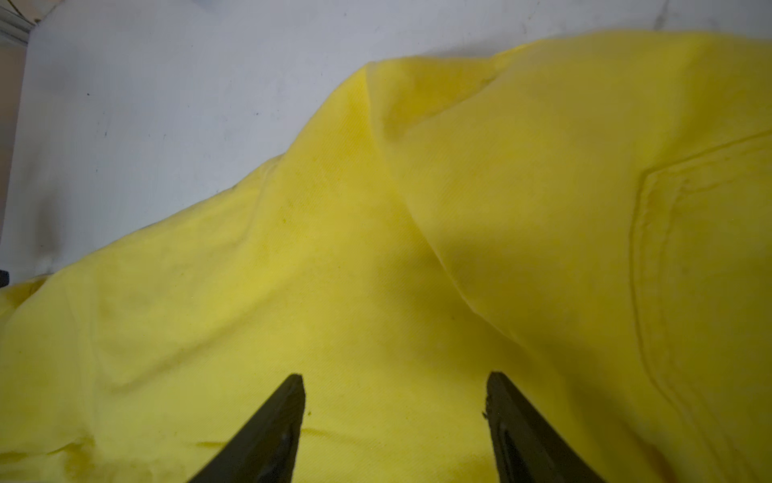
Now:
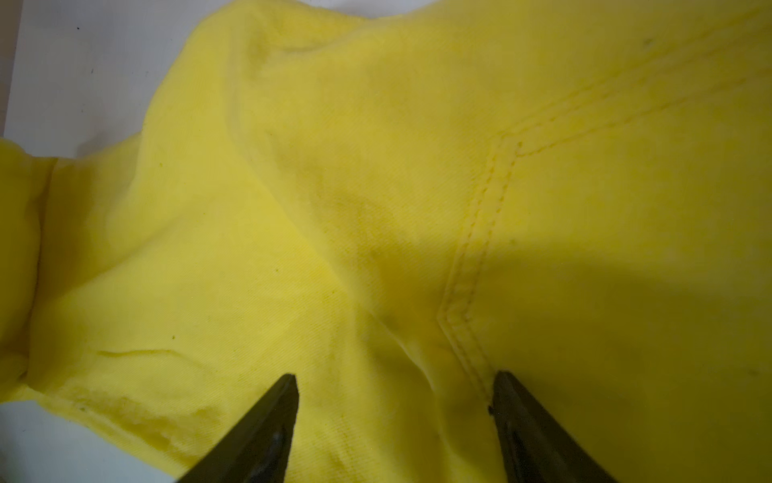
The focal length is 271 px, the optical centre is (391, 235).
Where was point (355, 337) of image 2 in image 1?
[392, 363]
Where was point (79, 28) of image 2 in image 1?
[93, 99]
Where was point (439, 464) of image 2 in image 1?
[477, 463]
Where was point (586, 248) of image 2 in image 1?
[574, 273]
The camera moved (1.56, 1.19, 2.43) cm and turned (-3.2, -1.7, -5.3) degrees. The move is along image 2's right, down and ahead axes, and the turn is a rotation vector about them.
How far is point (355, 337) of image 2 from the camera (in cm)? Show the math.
Match in image 1: (392, 363)
Lens distortion: small, but non-square pixels can throw off triangulation
Depth: about 12.0 cm
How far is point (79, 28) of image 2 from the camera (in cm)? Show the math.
Match in image 1: (93, 99)
Lens distortion: small, but non-square pixels can throw off triangulation
Depth: about 29.8 cm
